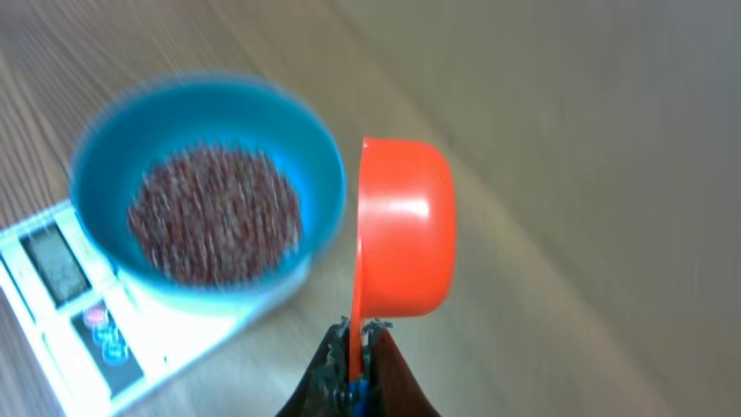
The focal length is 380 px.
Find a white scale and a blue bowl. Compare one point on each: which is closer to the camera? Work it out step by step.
White scale: at (114, 341), depth ≈ 25.8 cm
Blue bowl: at (227, 110), depth ≈ 30.4 cm
Depths: 25.8 < 30.4
Closer to the camera: white scale
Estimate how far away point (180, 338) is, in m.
0.267
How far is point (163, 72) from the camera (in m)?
0.396
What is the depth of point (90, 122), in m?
0.347
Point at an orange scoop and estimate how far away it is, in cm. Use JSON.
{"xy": [405, 254], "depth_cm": 10.5}
